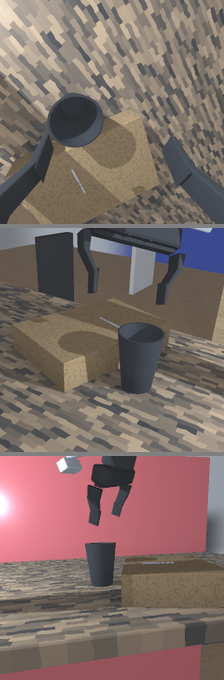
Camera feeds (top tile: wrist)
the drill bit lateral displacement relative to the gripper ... 4.4 cm left
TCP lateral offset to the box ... 0.9 cm left
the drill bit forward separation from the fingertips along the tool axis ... 2.9 cm
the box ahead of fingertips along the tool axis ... 4.5 cm
